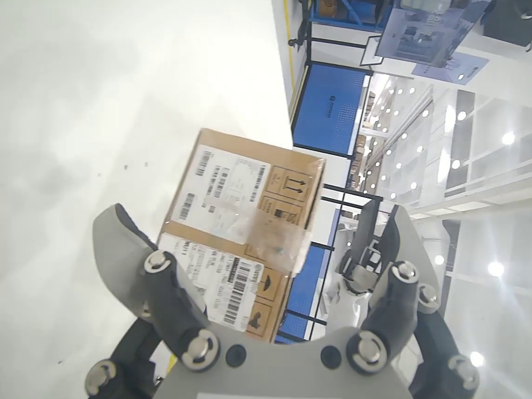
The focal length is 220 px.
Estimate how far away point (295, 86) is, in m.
3.45
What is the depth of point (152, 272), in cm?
7.6
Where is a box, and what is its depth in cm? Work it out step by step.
Location: (238, 219)
Opposite edges: (171, 204), (305, 254)
Size in the image = √((305 - 171)² + (254 - 204)²) = 143 px
True size ≈ 17.0 cm
Depth = focal length × true size / size in the image = 220 × 17.0 / 143 = 26.2 cm
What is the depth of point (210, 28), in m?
0.25
